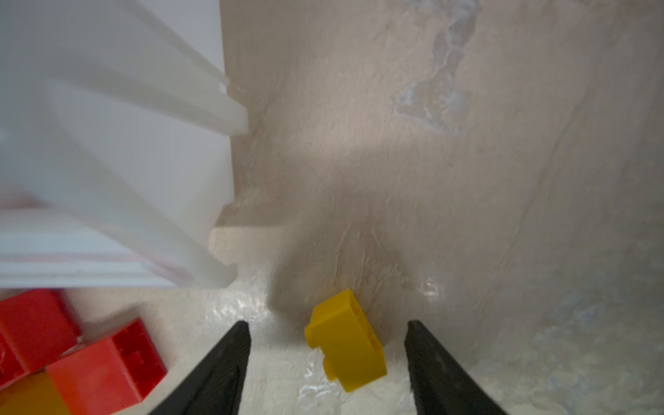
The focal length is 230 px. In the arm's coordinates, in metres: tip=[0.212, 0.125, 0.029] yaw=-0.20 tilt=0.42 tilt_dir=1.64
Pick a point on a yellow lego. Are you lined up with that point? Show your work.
Yellow lego: pixel (340, 332)
Going straight down, the gripper lands at: (325, 337)
Gap right in the picture ~ 0.006 m
Gap up in the picture ~ 0.004 m
Picture right, in the arm's axes = (cos(yaw), sin(yaw)) = (cos(-0.20), sin(-0.20)) = (0.980, -0.199)
Picture up, in the arm's axes = (-sin(yaw), cos(yaw)) = (0.199, 0.980)
Move = gap right * picture right + gap up * picture up = 0.006 * (0.980, -0.199) + 0.004 * (0.199, 0.980) = (0.007, 0.003) m
Target = tip + move = (0.212, 0.125) + (0.007, 0.003) = (0.219, 0.128) m
Distance to move = sqrt(0.007**2 + 0.003**2) = 0.008 m
Lined up (within 0.02 m)? 0.008 < 0.02, so yes
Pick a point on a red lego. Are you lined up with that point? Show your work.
Red lego: pixel (107, 376)
Going straight down, the gripper lands at: (325, 337)
Gap right in the picture ~ -0.104 m
Gap up in the picture ~ -0.026 m
Picture right, in the arm's axes = (cos(yaw), sin(yaw)) = (cos(-0.20), sin(-0.20)) = (0.980, -0.199)
Picture up, in the arm's axes = (-sin(yaw), cos(yaw)) = (0.199, 0.980)
Move = gap right * picture right + gap up * picture up = -0.104 * (0.980, -0.199) + (-0.026) * (0.199, 0.980) = (-0.107, -0.005) m
Target = tip + move = (0.212, 0.125) + (-0.107, -0.005) = (0.105, 0.120) m
Distance to move = sqrt((-0.107)**2 + (-0.005)**2) = 0.107 m
Lined up (within 0.02 m)? 0.107 >= 0.02, so no
